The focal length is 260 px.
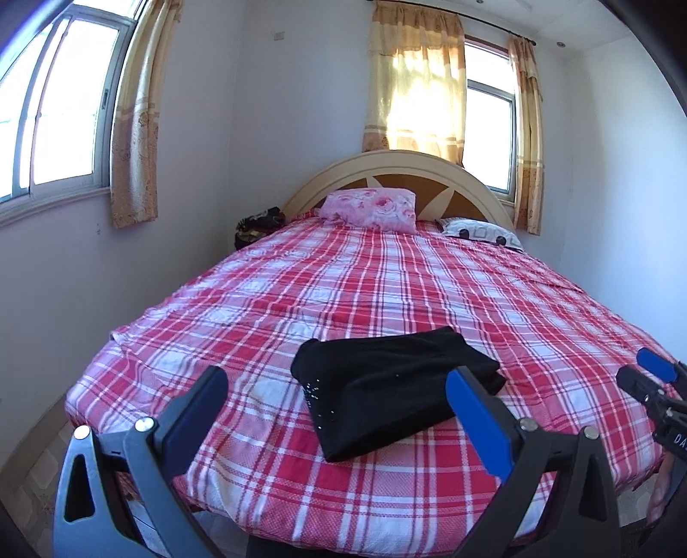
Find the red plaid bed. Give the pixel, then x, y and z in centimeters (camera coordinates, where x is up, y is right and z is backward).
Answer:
(387, 283), at (2.5, 13.4, -67.6)

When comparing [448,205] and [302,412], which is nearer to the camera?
[302,412]

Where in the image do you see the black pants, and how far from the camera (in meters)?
[391, 382], 0.300 meters

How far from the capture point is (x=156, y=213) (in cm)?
104.5

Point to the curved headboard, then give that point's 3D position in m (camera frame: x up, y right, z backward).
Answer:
[404,167], at (0.905, 0.496, -1.695)

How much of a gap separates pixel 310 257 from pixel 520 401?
0.733 m

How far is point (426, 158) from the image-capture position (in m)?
1.640

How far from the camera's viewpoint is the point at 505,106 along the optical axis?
4.678ft

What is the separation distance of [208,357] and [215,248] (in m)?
1.722

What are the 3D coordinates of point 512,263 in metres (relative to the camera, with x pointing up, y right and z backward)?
(0.144, 0.866, -1.072)

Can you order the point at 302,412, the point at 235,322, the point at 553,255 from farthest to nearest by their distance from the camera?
1. the point at 553,255
2. the point at 235,322
3. the point at 302,412

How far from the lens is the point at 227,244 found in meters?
2.037

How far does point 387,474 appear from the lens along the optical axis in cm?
21.8

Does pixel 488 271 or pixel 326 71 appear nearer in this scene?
pixel 488 271

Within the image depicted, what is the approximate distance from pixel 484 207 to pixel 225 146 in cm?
206.3

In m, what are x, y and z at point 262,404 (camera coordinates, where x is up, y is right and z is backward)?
(-0.138, -0.089, -0.293)

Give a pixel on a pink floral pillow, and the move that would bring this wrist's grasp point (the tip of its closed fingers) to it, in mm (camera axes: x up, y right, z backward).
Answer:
[369, 210], offset (491, 190, -1262)

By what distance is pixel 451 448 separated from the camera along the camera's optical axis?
0.242 meters

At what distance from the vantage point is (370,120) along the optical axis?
1.617 m

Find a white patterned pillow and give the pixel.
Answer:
[481, 231]

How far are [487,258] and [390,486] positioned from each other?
1153 millimetres

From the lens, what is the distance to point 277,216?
187.3cm
